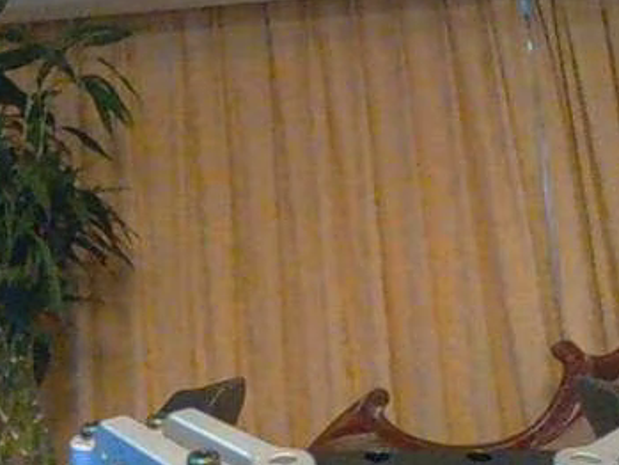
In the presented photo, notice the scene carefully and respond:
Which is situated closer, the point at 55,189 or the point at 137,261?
the point at 55,189

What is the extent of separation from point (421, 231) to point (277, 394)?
77.4 centimetres

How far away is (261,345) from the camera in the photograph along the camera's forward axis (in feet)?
8.234

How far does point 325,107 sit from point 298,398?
106.0 cm

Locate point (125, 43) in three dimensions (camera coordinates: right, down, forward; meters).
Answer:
(-0.681, -0.705, 2.667)

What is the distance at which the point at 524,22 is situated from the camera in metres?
2.589

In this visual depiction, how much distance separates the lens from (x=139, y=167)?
2.623m

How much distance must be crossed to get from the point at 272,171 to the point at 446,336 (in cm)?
86.8

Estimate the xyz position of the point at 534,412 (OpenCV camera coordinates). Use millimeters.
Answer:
(786, 629, 2372)

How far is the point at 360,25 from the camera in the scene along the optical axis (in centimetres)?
263.1

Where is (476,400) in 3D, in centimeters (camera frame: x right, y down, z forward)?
(59.3, 59.5, 243.6)

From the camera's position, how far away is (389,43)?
8.570ft

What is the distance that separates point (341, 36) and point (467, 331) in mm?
1191

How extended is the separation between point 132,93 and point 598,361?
6.147 ft

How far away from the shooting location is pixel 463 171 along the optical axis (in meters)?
2.526

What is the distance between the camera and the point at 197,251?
2.566 m

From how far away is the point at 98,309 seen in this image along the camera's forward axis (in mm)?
2561

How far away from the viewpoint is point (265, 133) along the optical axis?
2602 mm

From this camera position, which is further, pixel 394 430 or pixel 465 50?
pixel 465 50

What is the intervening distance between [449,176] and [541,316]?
1.977 ft
